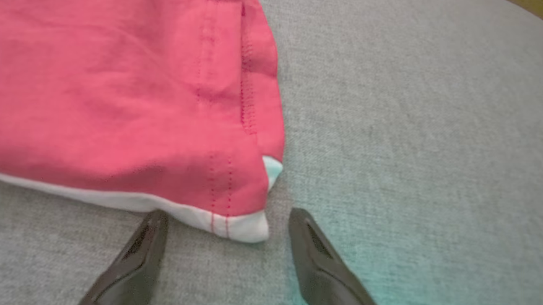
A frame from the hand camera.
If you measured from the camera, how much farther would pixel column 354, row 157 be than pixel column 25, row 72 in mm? 32
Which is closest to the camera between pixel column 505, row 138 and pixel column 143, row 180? pixel column 143, row 180
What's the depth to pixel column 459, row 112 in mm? 174
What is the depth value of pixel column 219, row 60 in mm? 138
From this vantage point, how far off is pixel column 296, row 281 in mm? 96
